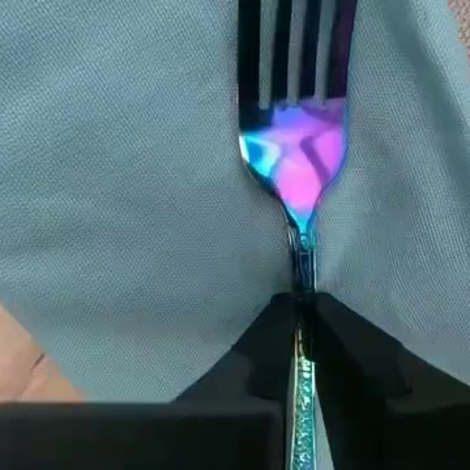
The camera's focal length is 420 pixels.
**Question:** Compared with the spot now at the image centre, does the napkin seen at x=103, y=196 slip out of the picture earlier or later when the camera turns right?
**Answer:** earlier

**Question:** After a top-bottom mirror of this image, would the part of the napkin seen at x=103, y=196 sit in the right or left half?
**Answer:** left

